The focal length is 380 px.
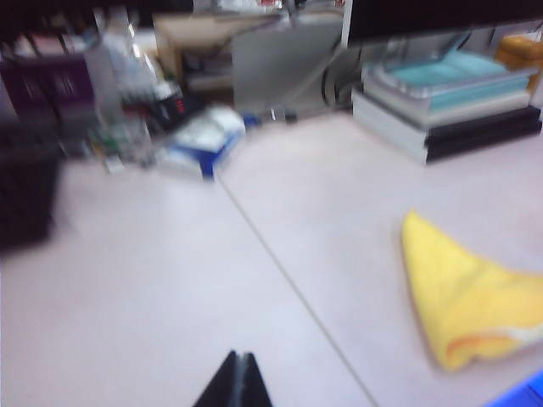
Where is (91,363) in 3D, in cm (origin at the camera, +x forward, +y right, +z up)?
(35.0, -17.0, -14.4)

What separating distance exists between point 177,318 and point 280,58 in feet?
1.712

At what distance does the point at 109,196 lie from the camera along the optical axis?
1.809ft

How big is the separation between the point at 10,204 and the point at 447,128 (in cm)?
64.1

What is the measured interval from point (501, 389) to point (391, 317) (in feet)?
0.359

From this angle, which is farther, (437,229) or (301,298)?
(437,229)

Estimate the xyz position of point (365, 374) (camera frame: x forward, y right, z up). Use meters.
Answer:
(0.349, 0.078, -0.153)

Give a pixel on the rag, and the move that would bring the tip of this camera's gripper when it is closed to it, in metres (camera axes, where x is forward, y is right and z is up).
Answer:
(467, 297), offset (0.280, 0.192, -0.052)

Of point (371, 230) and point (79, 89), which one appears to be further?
point (79, 89)

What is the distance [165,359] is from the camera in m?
0.355

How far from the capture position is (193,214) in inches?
20.59

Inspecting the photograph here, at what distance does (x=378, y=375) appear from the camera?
34.8cm

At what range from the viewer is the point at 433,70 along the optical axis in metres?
0.720

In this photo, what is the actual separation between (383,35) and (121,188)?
1.476 ft

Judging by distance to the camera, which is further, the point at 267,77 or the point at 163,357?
the point at 267,77

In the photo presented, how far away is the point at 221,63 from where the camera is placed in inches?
29.25

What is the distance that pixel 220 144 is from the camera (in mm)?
633

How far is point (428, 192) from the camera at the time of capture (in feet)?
1.906
